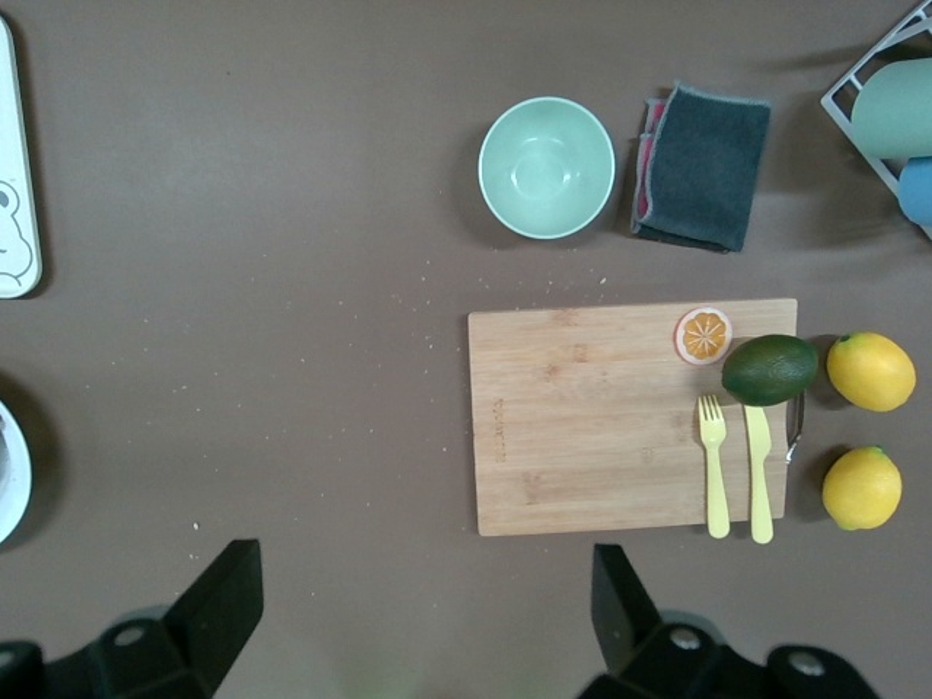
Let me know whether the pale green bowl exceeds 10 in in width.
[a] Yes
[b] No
b
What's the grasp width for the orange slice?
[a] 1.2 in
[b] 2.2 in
b
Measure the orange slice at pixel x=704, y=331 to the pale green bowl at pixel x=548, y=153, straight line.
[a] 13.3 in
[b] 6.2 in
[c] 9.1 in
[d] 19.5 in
c
